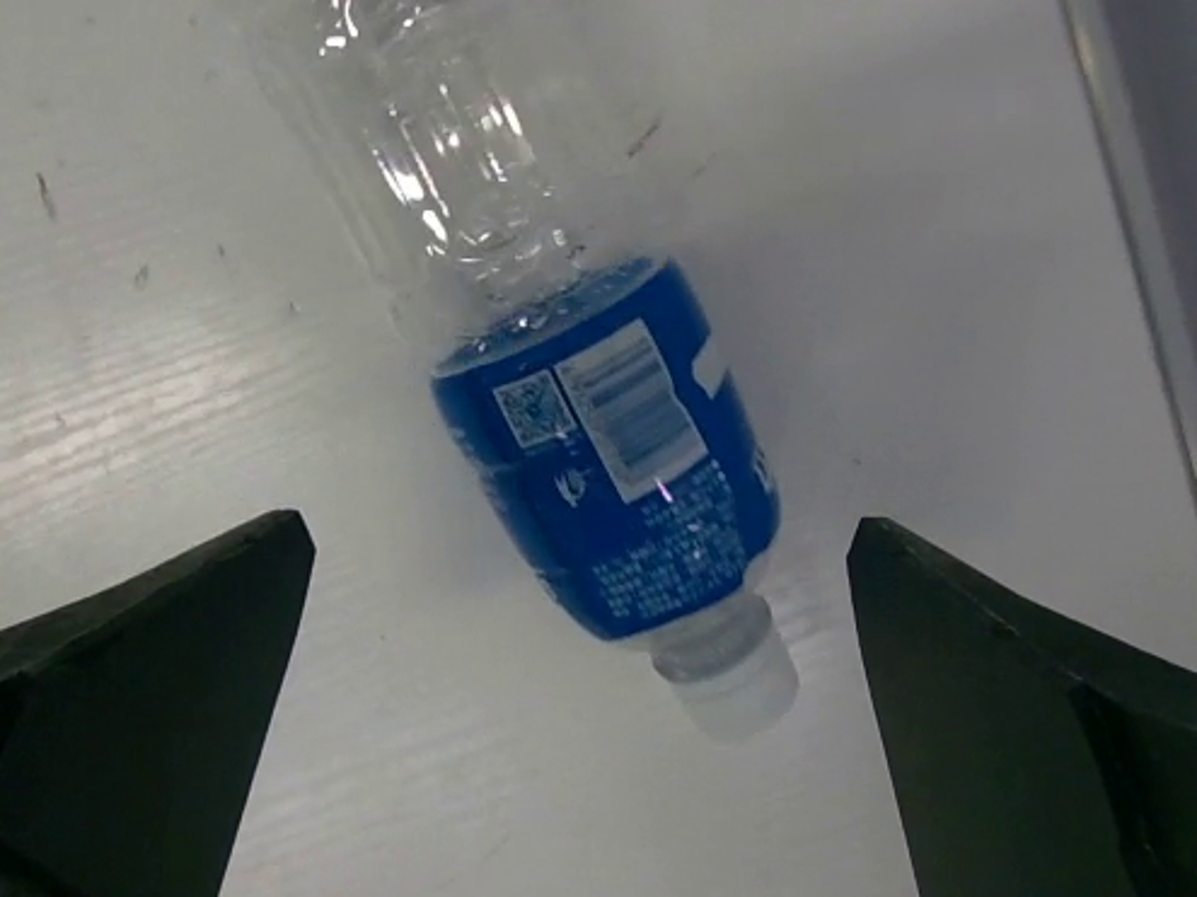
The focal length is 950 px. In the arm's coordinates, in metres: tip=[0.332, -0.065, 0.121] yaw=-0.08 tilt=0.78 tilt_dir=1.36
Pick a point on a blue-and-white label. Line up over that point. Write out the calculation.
Blue-and-white label: at (603, 429)
Where the gripper would land: (554, 481)
Gap right in the picture: about 0.010 m
Gap up in the picture: about 0.012 m
Picture right, in the arm's axes = (cos(yaw), sin(yaw)) = (cos(-0.08), sin(-0.08)) = (0.997, -0.080)
Picture up, in the arm's axes = (-sin(yaw), cos(yaw)) = (0.080, 0.997)
Move = gap right * picture right + gap up * picture up = 0.010 * (0.997, -0.080) + 0.012 * (0.080, 0.997) = (0.011, 0.011) m
Target = tip + move = (0.332, -0.065) + (0.011, 0.011) = (0.343, -0.054) m
Length of the move = sqrt(0.011^2 + 0.011^2) = 0.016 m
Already lined up (within 0.02 m)? 0.016 < 0.02, so yes
